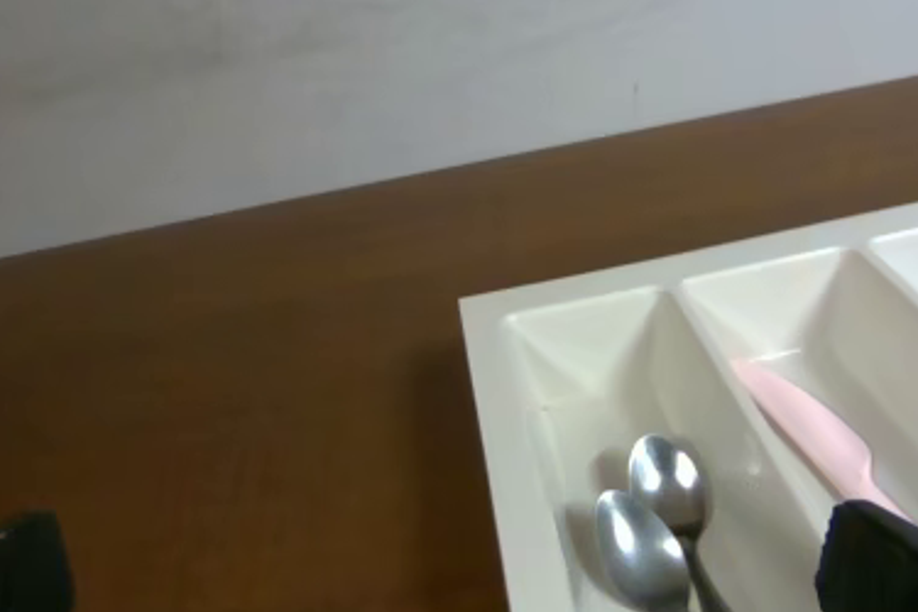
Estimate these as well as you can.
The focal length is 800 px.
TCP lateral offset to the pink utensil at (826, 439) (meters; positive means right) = 0.147
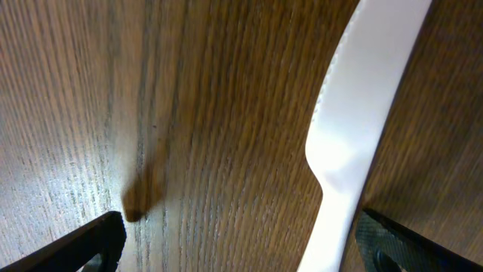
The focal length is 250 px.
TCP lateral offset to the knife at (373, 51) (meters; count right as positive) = 0.039
